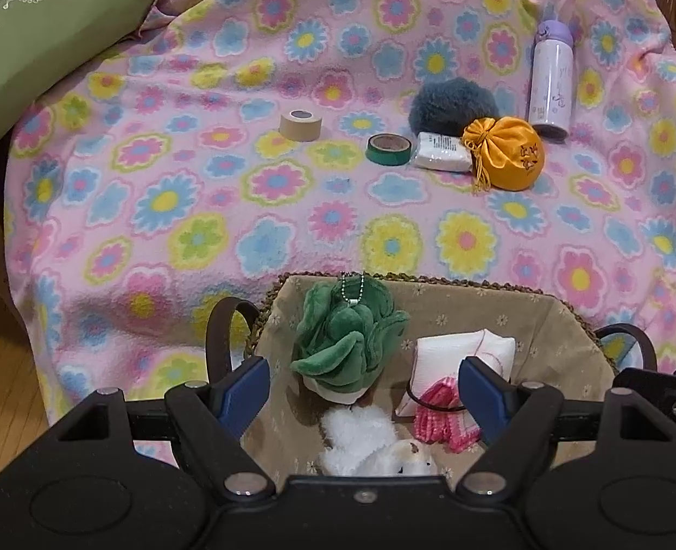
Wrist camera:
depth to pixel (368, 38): 0.50 m.
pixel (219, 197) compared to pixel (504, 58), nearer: Pixel (219, 197).
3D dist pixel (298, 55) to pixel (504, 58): 0.30 m.
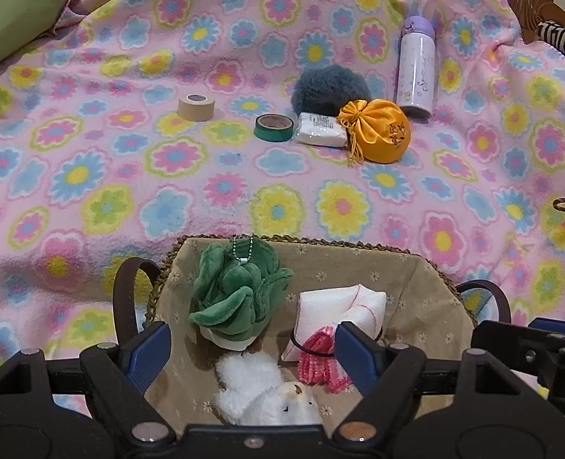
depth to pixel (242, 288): 0.23 m.
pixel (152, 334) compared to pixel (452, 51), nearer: Pixel (152, 334).
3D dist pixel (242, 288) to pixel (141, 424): 0.17 m.
